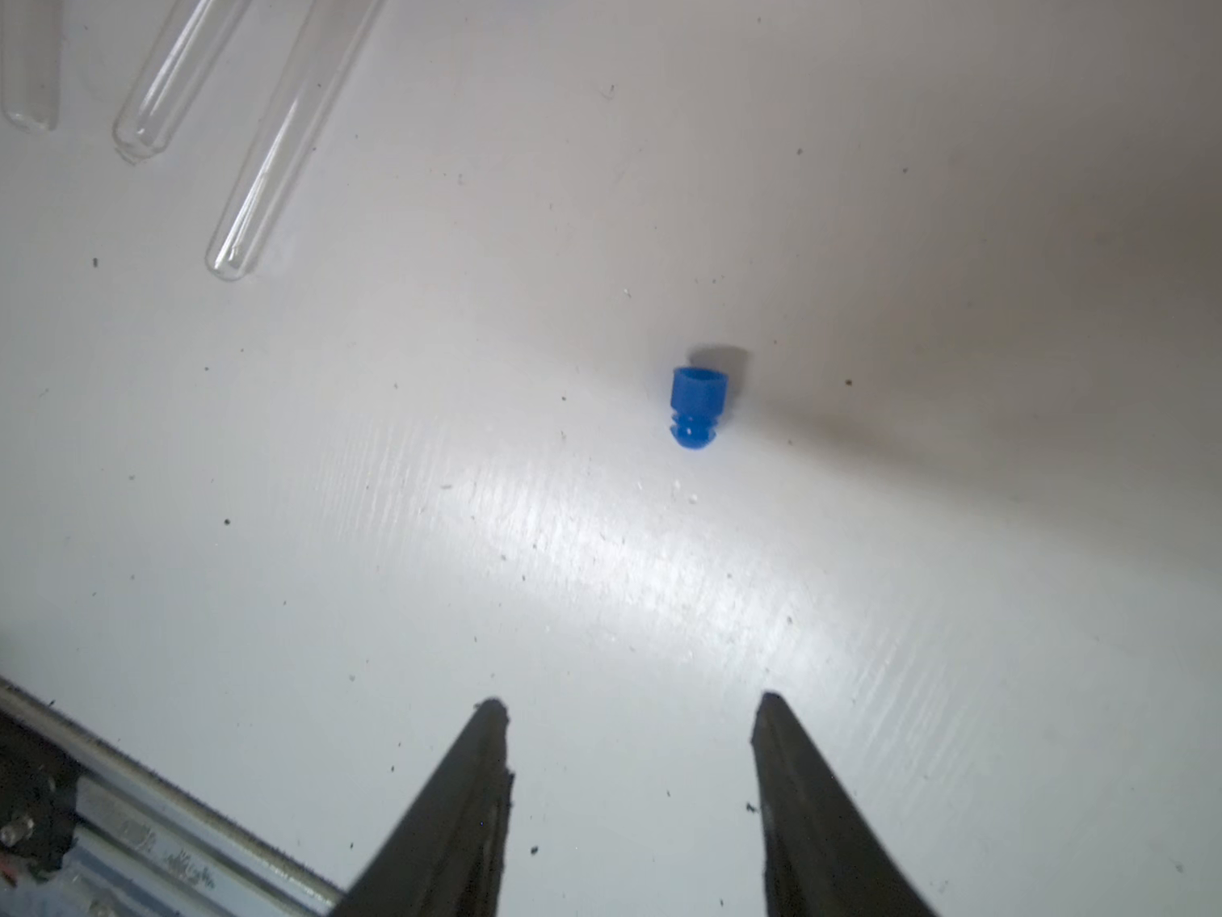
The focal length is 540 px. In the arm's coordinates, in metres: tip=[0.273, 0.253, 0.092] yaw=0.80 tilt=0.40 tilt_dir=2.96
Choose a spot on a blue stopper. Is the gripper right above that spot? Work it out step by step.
Blue stopper: pixel (699, 386)
Where the gripper would land: (680, 552)
Error right in the image ≈ 0.006 m
Error up in the image ≈ 0.052 m
Image right, in the arm's axes = (cos(yaw), sin(yaw)) = (cos(0.80), sin(0.80)) = (0.697, 0.717)
Image up, in the arm's axes = (-sin(yaw), cos(yaw)) = (-0.717, 0.697)
Move = error right · image right + error up · image up = 0.006 · (0.697, 0.717) + 0.052 · (-0.717, 0.697) = (-0.033, 0.041) m
Target = tip + move = (0.273, 0.253) + (-0.033, 0.041) = (0.240, 0.294) m
Length of the move = √((-0.033)² + 0.041²) = 0.053 m
Lined up (within 0.02 m)? 0.053 ≥ 0.02, so no
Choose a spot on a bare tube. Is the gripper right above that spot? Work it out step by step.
Bare tube: pixel (291, 134)
Where the gripper would land: (680, 552)
Error right in the image ≈ -0.137 m
Error up in the image ≈ 0.129 m
Image right, in the arm's axes = (cos(yaw), sin(yaw)) = (cos(0.80), sin(0.80)) = (0.697, 0.717)
Image up, in the arm's axes = (-sin(yaw), cos(yaw)) = (-0.717, 0.697)
Move = error right · image right + error up · image up = -0.137 · (0.697, 0.717) + 0.129 · (-0.717, 0.697) = (-0.188, -0.008) m
Target = tip + move = (0.273, 0.253) + (-0.188, -0.008) = (0.085, 0.245) m
Length of the move = √((-0.188)² + (-0.008)²) = 0.188 m
Lined up (within 0.02 m)? 0.188 ≥ 0.02, so no
